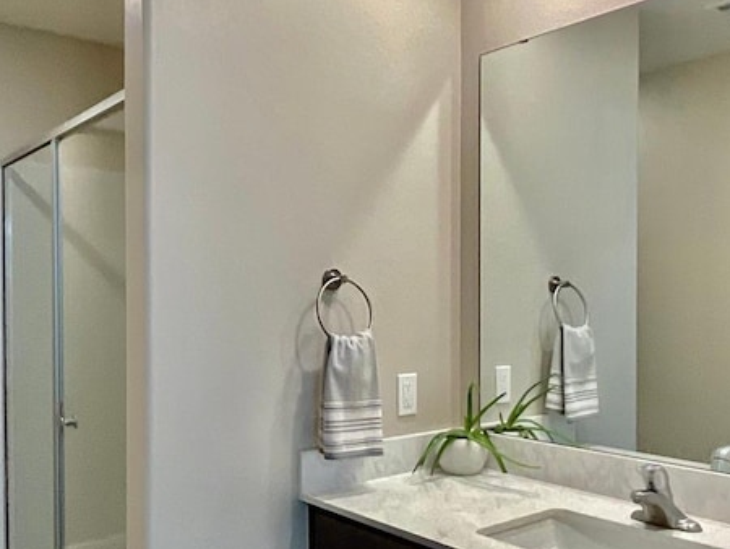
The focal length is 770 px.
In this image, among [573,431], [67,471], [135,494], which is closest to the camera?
[135,494]

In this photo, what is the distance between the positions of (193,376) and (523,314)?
0.95m

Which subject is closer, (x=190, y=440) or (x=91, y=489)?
(x=190, y=440)

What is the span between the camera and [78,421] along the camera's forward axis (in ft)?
7.88

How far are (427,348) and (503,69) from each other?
0.81 metres

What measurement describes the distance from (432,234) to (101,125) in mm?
1009

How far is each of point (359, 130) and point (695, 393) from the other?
1055 mm

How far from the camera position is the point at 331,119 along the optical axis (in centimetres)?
198

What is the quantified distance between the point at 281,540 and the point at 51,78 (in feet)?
6.99

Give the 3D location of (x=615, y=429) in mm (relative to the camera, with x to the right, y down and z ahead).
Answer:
(635, 393, 1934)

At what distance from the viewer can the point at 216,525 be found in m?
1.74

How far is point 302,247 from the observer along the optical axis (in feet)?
6.27

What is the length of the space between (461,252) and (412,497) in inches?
29.2

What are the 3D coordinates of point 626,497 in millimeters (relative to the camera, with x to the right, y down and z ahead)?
(630, 537, 1829)

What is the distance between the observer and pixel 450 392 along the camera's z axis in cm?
222

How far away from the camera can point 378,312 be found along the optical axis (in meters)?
2.05

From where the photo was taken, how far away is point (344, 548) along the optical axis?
1750mm

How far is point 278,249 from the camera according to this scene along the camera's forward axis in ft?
6.12

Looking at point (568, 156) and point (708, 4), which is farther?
point (568, 156)

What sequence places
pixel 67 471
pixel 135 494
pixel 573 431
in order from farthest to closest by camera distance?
pixel 67 471 > pixel 573 431 > pixel 135 494

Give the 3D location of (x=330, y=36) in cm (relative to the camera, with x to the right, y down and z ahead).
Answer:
(-9, -61, 199)

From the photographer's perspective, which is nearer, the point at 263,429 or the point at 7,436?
the point at 263,429

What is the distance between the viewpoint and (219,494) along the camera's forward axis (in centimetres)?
175
